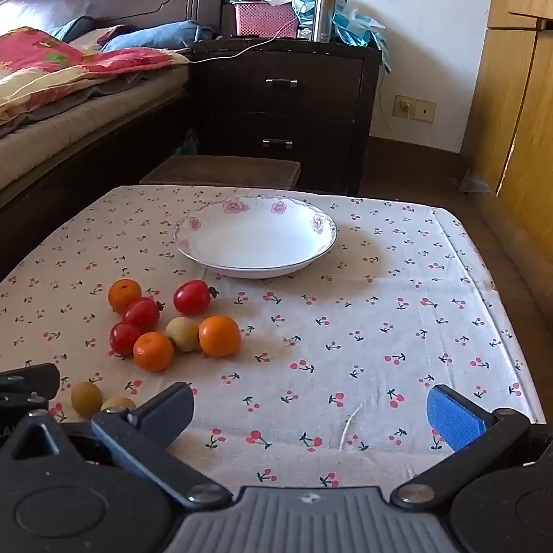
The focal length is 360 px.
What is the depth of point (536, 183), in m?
0.80
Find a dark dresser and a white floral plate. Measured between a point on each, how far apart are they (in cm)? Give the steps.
Dark dresser: pixel (289, 98), depth ≈ 94.0 cm
White floral plate: pixel (262, 235), depth ≈ 43.1 cm
Offset across the image ≈ 52.6 cm
Depth offset = 94.0 - 43.1 = 50.9 cm
Total distance = √(offset across the image² + depth offset²) = √(52.6² + 50.9²) = 73.2 cm
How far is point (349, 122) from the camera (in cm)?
98.1
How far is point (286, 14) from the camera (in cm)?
88.3
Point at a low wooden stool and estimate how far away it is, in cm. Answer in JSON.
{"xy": [180, 170], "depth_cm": 60.7}
